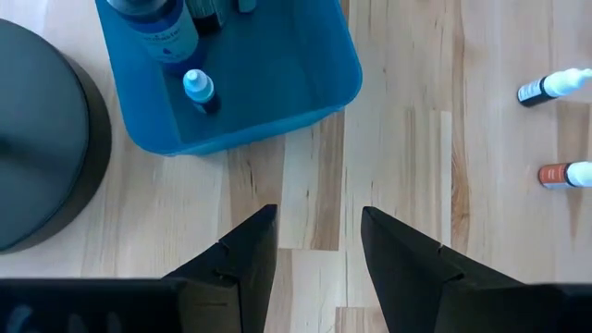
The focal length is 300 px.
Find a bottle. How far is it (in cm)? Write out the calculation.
Position in the image: (560, 83)
Endpoints: (551, 74), (559, 96)
Size in the image = sqrt((559 - 551)^2 + (96 - 74)^2) = 23 px
Real size: about 1.7 cm
Distance = focal length * real size / size in the image = 300 * 1.7 / 23 = 22.2 cm
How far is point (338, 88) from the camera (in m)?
0.190
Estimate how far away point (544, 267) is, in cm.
23.5
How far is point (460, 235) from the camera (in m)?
0.231
